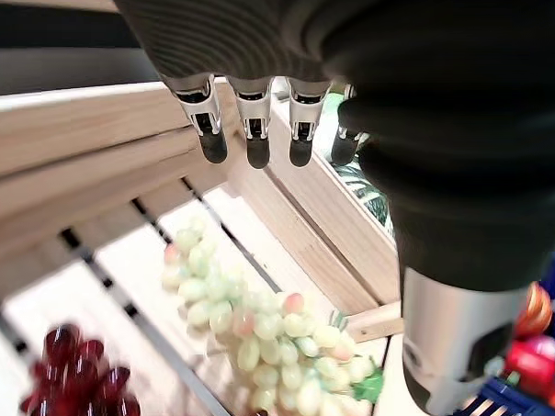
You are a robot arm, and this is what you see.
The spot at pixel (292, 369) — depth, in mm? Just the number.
290

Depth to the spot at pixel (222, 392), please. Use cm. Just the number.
28.3

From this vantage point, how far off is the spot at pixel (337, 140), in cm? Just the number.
16.4

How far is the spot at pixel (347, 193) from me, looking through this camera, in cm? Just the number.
36.6

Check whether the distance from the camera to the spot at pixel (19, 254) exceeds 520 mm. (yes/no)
no

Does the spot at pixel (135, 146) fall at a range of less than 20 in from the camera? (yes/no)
yes

